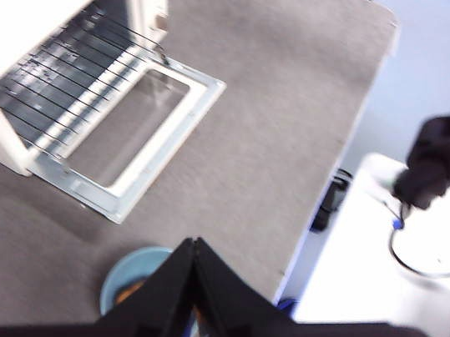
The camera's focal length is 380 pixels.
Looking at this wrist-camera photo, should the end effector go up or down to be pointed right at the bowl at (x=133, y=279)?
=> Down.
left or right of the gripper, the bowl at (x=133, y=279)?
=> Left.
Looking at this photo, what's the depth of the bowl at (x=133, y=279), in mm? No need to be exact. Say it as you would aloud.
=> Four hundred eighty-four millimetres.
